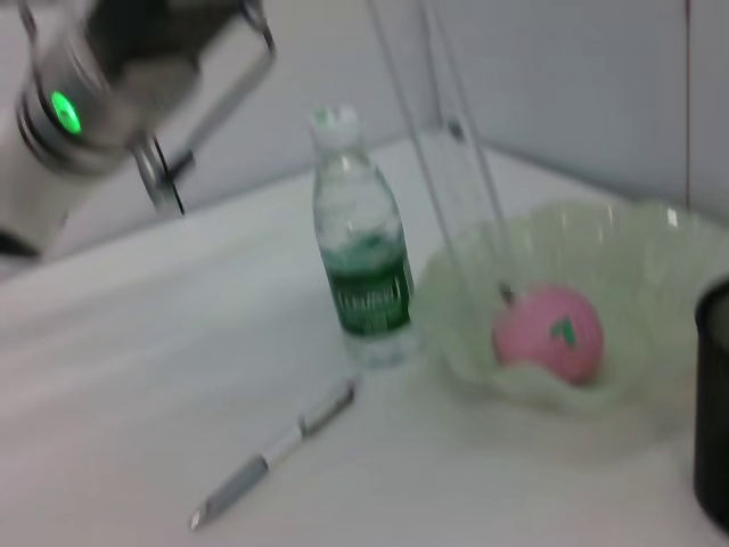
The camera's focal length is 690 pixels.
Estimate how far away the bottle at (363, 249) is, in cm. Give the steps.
Physical span ≈ 18.3 cm
Edge pixels: (330, 107), (391, 365)
Apparent span = √((391 − 330)² + (365 − 107)²) = 265 px
Depth = focal length × physical span ÷ apparent span = 690 × 18.3 ÷ 265 = 47.6 cm
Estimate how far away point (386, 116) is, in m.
0.91
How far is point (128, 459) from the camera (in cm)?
46.9
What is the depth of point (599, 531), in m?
0.35
